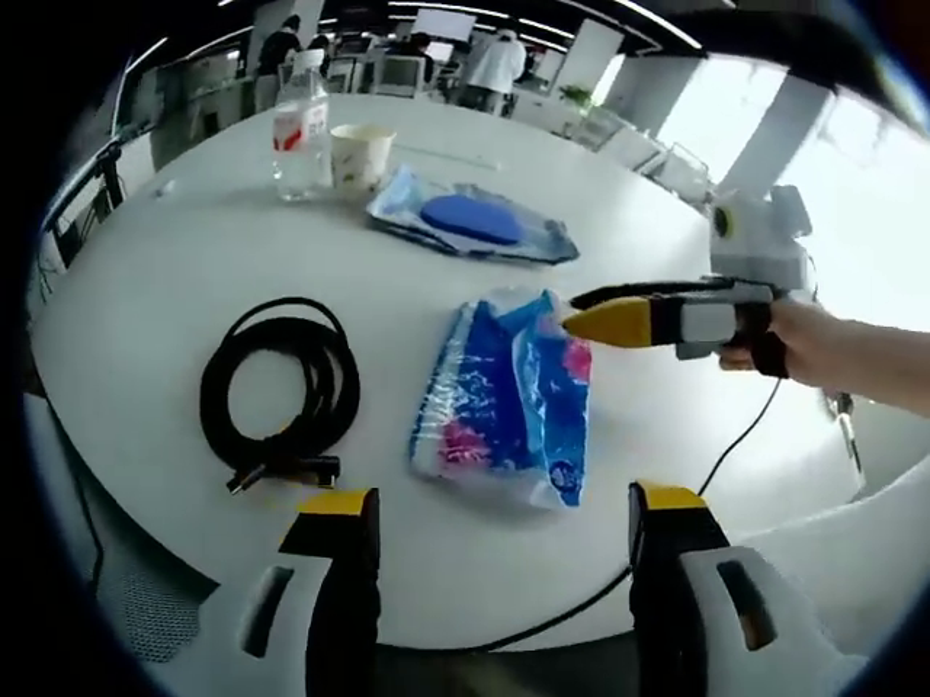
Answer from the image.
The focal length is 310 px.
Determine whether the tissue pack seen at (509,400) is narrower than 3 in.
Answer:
nope
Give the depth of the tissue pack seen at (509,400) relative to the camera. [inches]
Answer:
7 in
